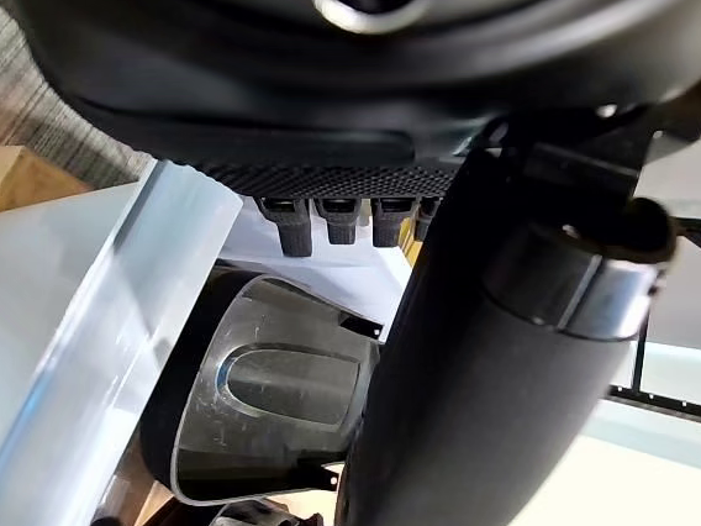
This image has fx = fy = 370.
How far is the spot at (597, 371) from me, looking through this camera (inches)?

2.3 inches

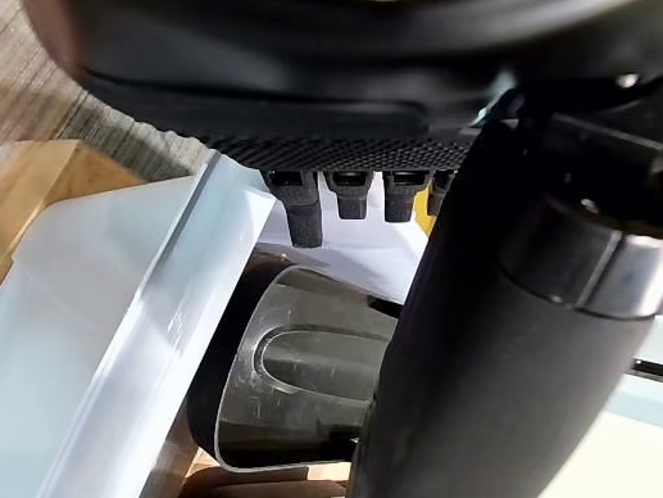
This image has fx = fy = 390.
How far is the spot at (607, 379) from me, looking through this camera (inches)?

2.3 inches

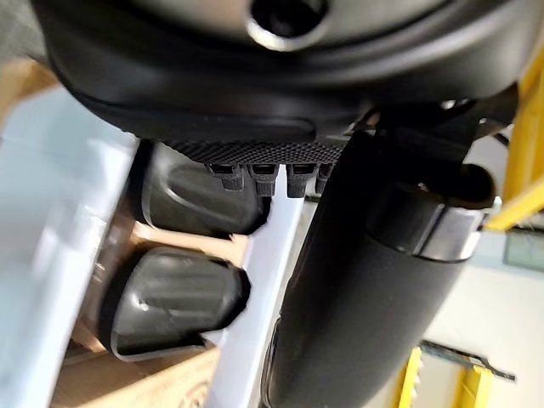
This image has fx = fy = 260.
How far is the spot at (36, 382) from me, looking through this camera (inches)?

7.1 inches

